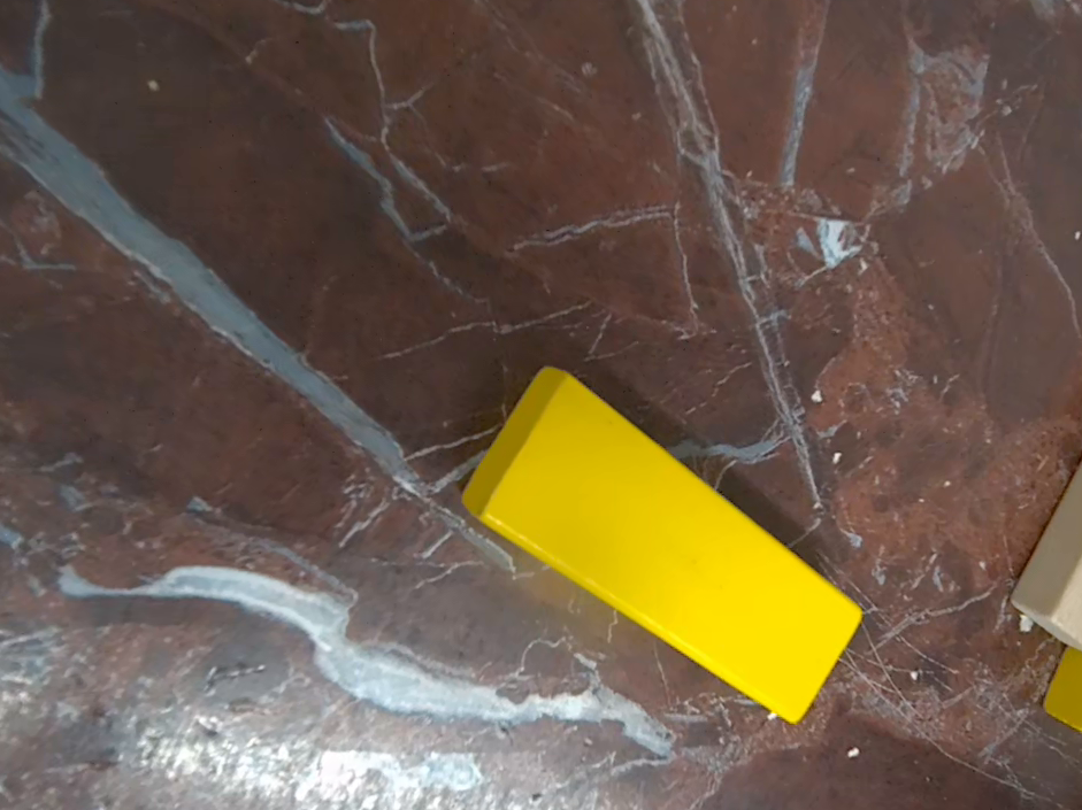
Please work out how wide the yellow building block at pixel 580,491 is. Roughly is fine. -> The estimated width of the yellow building block at pixel 580,491 is 29 mm.
